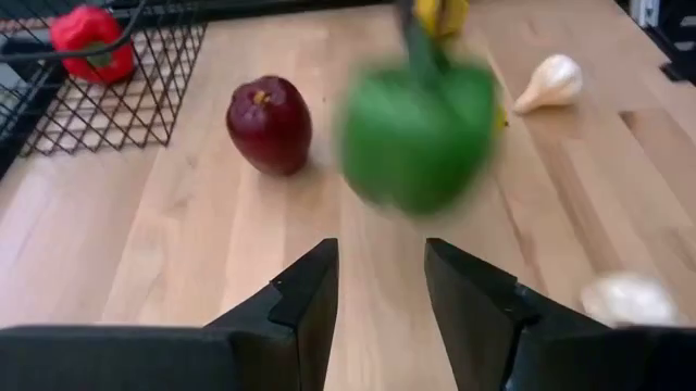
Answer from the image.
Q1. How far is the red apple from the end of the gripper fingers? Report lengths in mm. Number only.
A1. 199

